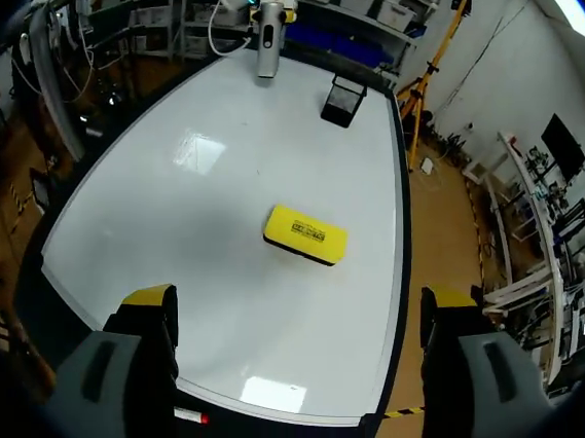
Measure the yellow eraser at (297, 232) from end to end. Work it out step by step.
Real span ≈ 11.1 cm
Edges: (267, 221), (344, 251)
Span in pixels = sqrt((344 - 267)^2 + (251 - 221)^2) = 83 px
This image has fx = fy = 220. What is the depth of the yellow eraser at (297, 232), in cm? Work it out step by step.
Depth = focal length * real span / span in pixels = 220 * 11.1 / 83 = 29.4 cm
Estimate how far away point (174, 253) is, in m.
0.247
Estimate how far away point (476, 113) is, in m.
1.860
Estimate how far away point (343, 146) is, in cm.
44.4
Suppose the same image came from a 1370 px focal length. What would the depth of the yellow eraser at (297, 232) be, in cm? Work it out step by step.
Depth = focal length * real span / span in pixels = 1370 * 11.1 / 83 = 183.2 cm
